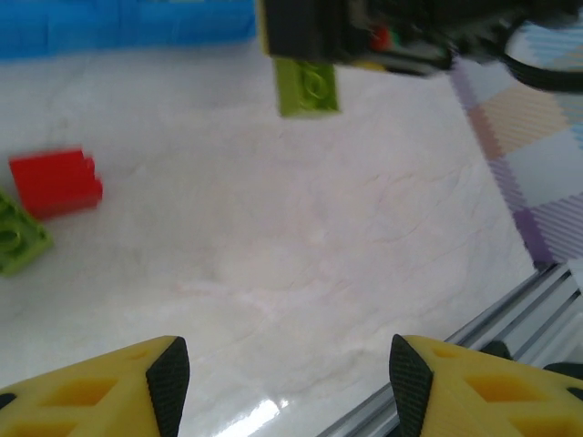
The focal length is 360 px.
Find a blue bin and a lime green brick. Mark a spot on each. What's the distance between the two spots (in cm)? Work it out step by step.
Blue bin: at (37, 27), depth ≈ 21.5 cm
Lime green brick: at (306, 84), depth ≈ 19.9 cm
Difference across the image ≈ 16.7 cm
Depth difference = 21.5 − 19.9 = 1.6 cm
Total distance = √(difference across the image² + depth difference²) = √(16.7² + 1.6²) = 16.8 cm
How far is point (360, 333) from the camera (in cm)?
31.6
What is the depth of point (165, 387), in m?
0.077
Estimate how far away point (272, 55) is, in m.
0.173
